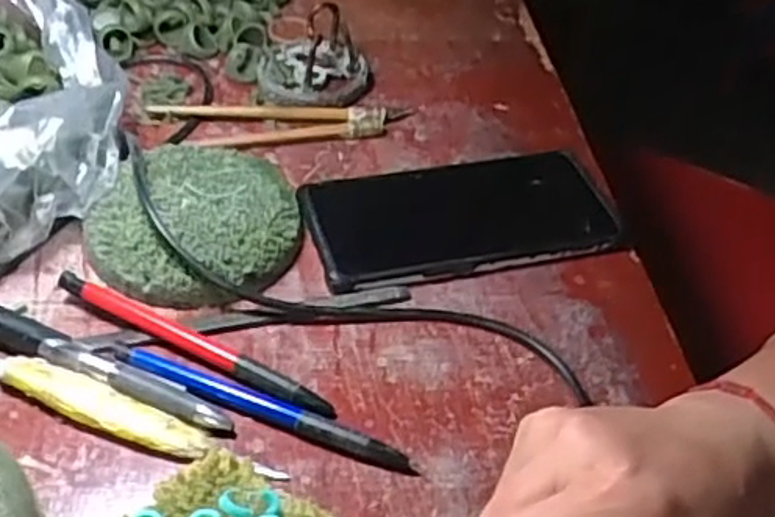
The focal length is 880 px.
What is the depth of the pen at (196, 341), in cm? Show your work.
Edge pixels: (60, 277), (335, 416)
Actual span across the line of sight ≈ 14.0 cm
Apparent span = √((335 − 60)² + (416 − 277)²) = 308 px
Depth = focal length × actual span ÷ apparent span = 880 × 14.0 ÷ 308 = 40.0 cm
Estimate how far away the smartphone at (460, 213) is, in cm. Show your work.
Edge pixels: (314, 243), (605, 196)
Actual span across the line of sight ≈ 15.8 cm
Apparent span = √((605 − 314)² + (243 − 196)²) = 295 px
Depth = focal length × actual span ÷ apparent span = 880 × 15.8 ÷ 295 = 47.1 cm
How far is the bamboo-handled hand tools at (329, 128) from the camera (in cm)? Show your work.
Edge pixels: (146, 111), (413, 111)
Actual span across the line of sight ≈ 16.0 cm
Apparent span = 413 − 146 = 267 px
Depth = focal length × actual span ÷ apparent span = 880 × 16.0 ÷ 267 = 52.7 cm
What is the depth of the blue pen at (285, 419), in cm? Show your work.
Edge pixels: (118, 350), (415, 469)
Actual span across the line of sight ≈ 13.7 cm
Apparent span = √((415 − 118)² + (469 − 350)²) = 320 px
Depth = focal length × actual span ÷ apparent span = 880 × 13.7 ÷ 320 = 37.7 cm
